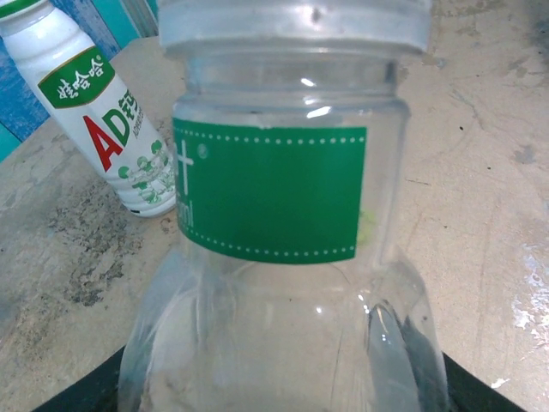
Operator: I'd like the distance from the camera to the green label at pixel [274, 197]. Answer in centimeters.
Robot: 12.1 centimeters from the camera.
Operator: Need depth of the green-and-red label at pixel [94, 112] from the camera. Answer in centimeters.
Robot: Roughly 24.0 centimeters from the viewpoint.
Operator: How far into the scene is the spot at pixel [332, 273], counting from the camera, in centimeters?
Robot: 16.5 centimeters or so.
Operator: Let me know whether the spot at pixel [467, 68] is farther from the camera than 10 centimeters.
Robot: Yes
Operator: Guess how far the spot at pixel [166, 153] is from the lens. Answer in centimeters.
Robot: Close to 30.6 centimeters.
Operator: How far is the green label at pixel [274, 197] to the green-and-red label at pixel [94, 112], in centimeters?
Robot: approx 18.8 centimeters
